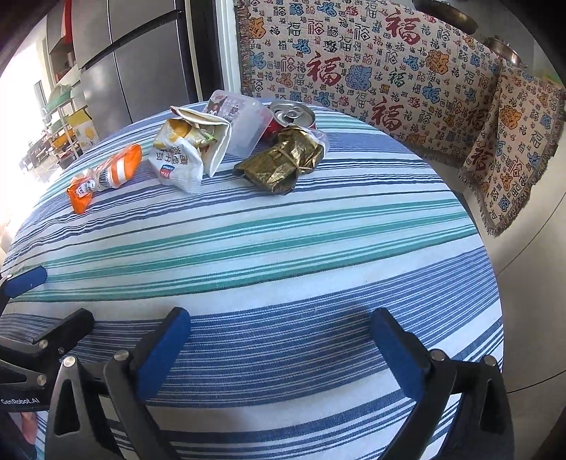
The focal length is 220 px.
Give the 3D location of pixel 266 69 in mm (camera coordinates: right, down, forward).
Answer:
(-46, -591, 564)

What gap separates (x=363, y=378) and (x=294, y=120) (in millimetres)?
218

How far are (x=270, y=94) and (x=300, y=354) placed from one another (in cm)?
80.4

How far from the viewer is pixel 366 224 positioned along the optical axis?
149 mm

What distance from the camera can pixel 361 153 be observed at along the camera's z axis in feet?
0.686

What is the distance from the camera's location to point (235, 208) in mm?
155

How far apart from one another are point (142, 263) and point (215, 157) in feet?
0.344

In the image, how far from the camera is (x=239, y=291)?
118mm

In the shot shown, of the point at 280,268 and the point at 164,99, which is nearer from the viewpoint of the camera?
the point at 280,268

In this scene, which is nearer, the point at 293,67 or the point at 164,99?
the point at 293,67

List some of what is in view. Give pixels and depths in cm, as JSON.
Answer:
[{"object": "can", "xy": [294, 115], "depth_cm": 19.4}, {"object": "striped tablecloth", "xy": [283, 248], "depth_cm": 13.5}]

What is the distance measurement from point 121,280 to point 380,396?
172mm

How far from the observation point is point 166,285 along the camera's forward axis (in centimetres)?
11.8

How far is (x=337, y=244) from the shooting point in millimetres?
138

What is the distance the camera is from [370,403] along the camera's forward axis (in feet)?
0.264

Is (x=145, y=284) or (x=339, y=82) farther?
(x=339, y=82)

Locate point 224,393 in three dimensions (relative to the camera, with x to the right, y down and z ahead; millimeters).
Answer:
(-27, 73, 85)

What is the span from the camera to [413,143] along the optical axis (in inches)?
25.00
